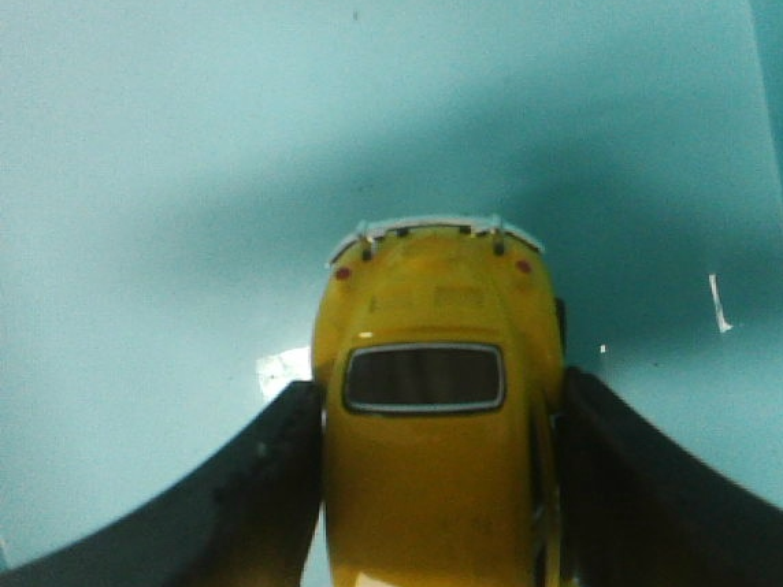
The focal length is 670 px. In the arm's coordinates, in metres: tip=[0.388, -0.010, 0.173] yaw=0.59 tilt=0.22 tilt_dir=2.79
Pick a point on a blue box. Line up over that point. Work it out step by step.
Blue box: at (166, 171)
Going straight down, the gripper lands at: (436, 458)
Error right in the image ~ -0.073 m
Error up in the image ~ 0.044 m
Image right, in the arm's axes = (cos(yaw), sin(yaw)) = (cos(0.59), sin(0.59)) = (0.831, 0.556)
Image up, in the arm's axes = (-sin(yaw), cos(yaw)) = (-0.556, 0.831)
Move = error right * image right + error up * image up = -0.073 * (0.831, 0.556) + 0.044 * (-0.556, 0.831) = (-0.085, -0.004) m
New position = tip + move = (0.388, -0.010) + (-0.085, -0.004) = (0.303, -0.014) m
Length of the move = sqrt((-0.085)**2 + (-0.004)**2) = 0.085 m
Lined up already (within 0.02 m)? 0.085 >= 0.02, so no
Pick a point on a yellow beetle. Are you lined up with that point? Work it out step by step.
Yellow beetle: at (438, 433)
Going straight down, the gripper lands at: (436, 458)
Error right in the image ~ 0.002 m
Error up in the image ~ 0.010 m
Image right, in the arm's axes = (cos(yaw), sin(yaw)) = (cos(0.59), sin(0.59)) = (0.831, 0.556)
Image up, in the arm's axes = (-sin(yaw), cos(yaw)) = (-0.556, 0.831)
Move = error right * image right + error up * image up = 0.002 * (0.831, 0.556) + 0.010 * (-0.556, 0.831) = (-0.004, 0.009) m
New position = tip + move = (0.388, -0.010) + (-0.004, 0.009) = (0.384, -0.001) m
Length of the move = sqrt((-0.004)**2 + 0.009**2) = 0.010 m
Lined up (within 0.02 m)? 0.010 < 0.02, so yes
